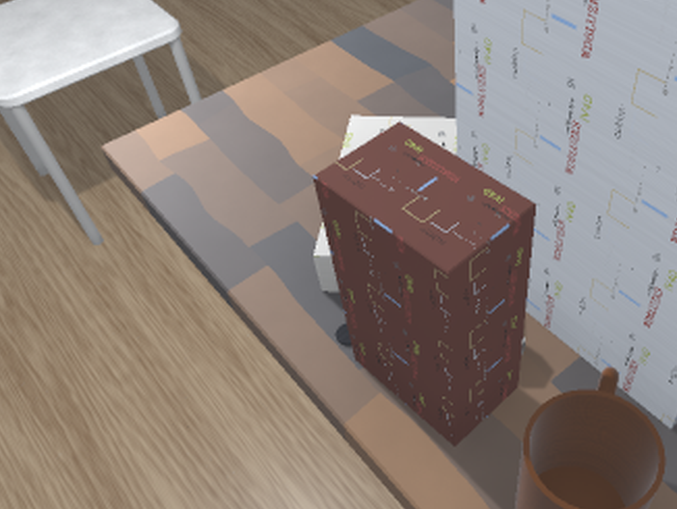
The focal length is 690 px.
Ranking the surface at column 447, row 271 and the mug located at column 590, row 474 by distance from the camera, which comes out farther? Reply in plain English.
=> The farther one is the mug located at column 590, row 474.
how about the surface at column 449, row 312, is it farther than 52 cm from the camera
(yes/no)
=> no
How far is the mug located at column 590, row 474 to the surface at column 553, row 402? (Unit: cm) Reply in plain English.
=> I get 9.0 cm.
between the surface at column 362, row 327 and the surface at column 675, row 308 which is further from camera
Reply in plain English.
=> The surface at column 362, row 327.
I'm trying to tell which is farther from the camera, the surface at column 229, row 366 or the surface at column 553, row 402. Reply in plain English.
=> The surface at column 229, row 366 is farther.
How far back from the lens is the surface at column 638, row 453? (Unit: cm) Reply in plain English.
=> I'd estimate 34.4 cm.
Compute the norm of the vector from the surface at column 449, row 312 to the surface at column 362, row 327. (Unit: cm) Reply in plain English.
=> 11.6 cm
